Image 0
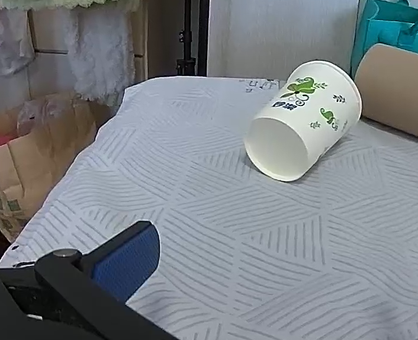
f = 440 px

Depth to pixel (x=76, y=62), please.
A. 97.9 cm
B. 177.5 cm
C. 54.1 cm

A

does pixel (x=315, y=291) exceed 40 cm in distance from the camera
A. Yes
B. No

B

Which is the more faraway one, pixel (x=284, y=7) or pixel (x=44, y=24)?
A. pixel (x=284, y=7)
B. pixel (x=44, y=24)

B

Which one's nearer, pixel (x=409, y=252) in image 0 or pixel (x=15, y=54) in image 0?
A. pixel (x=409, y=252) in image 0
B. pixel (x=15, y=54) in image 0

A

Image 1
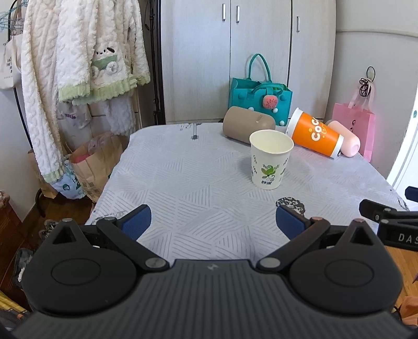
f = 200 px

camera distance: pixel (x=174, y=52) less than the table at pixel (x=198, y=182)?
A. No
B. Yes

A

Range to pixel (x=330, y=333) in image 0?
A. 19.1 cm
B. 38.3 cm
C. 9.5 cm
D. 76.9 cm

A

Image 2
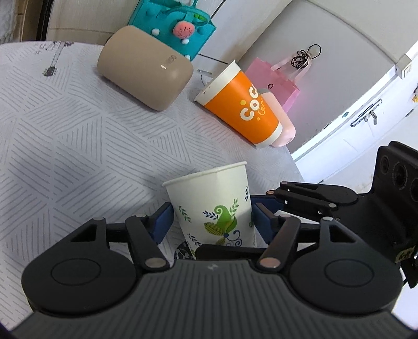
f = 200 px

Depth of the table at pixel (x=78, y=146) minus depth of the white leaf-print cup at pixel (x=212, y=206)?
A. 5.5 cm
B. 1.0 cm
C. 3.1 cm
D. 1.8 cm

C

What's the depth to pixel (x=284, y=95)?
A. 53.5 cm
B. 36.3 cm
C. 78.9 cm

C

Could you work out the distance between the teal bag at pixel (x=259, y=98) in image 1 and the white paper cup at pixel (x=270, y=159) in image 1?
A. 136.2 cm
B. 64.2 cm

B

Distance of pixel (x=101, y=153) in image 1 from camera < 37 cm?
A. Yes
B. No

B

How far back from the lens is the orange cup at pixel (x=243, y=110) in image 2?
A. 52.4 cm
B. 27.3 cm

B

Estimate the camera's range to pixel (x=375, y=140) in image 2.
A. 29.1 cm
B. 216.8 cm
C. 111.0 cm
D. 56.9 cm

C

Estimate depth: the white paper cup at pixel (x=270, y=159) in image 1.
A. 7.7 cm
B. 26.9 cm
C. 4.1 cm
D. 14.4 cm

B

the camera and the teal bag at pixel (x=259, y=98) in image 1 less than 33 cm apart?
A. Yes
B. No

B

